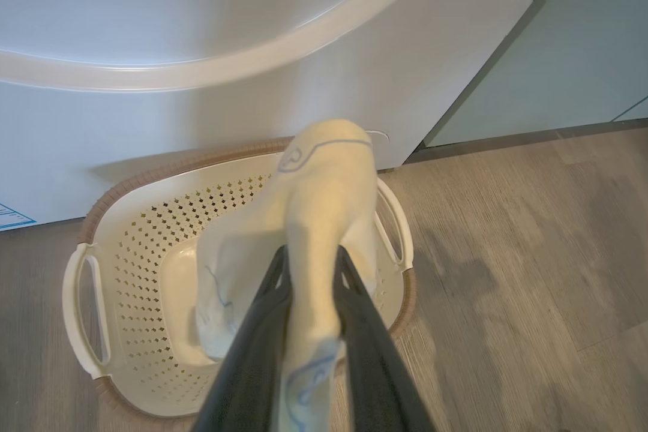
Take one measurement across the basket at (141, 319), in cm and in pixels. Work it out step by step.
True size ≈ 22.6 cm
Edge pixels: (114, 408), (192, 157)
Apparent size = √((192 − 114)² + (408 − 157)²) = 263 px
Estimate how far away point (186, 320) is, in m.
0.376
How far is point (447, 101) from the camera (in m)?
0.344
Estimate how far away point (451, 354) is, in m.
0.411
